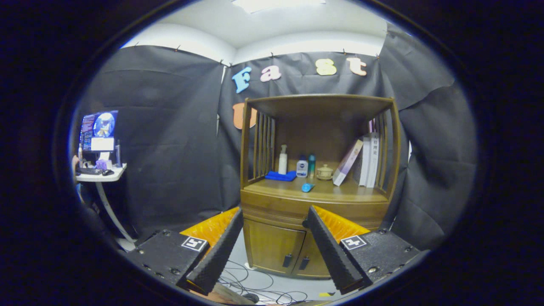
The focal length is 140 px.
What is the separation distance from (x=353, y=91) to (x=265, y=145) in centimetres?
89.9

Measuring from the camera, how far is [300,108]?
55.5 cm

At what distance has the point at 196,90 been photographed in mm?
1006

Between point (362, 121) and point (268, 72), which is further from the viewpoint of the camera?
point (268, 72)

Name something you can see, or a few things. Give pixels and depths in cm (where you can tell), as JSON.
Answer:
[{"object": "monitor", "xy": [98, 131]}, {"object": "white jar", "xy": [302, 166], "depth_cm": 71.7}, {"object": "small desk", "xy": [108, 178]}, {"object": "countertop", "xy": [340, 192], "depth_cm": 45.7}, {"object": "small lidded pot", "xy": [324, 171], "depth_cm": 64.2}, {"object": "small blue tube", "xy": [307, 187], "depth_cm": 47.0}]

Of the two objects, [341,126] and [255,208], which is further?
[341,126]

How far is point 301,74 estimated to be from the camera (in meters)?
1.028

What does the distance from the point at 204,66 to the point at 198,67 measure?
0.085m

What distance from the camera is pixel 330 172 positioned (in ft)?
2.110

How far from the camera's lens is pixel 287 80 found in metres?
1.078

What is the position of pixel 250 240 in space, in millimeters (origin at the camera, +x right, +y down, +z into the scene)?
(-112, 439, 495)

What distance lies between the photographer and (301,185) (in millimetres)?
577

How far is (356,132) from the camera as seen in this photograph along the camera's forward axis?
647mm

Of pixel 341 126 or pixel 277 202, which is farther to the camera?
pixel 341 126

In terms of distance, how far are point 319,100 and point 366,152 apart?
31.5 centimetres

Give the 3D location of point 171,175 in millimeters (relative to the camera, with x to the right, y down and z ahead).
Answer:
(-876, 189, 882)

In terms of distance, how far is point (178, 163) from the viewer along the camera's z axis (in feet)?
3.100

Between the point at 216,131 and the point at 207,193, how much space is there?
725 mm
